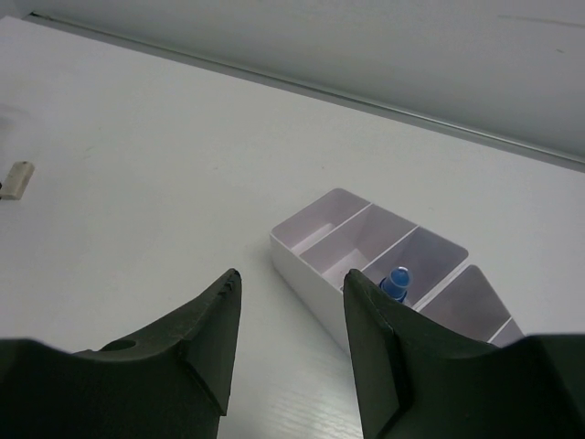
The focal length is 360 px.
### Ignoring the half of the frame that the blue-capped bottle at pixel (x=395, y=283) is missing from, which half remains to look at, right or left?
Right

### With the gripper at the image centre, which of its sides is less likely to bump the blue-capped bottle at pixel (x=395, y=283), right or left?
Left

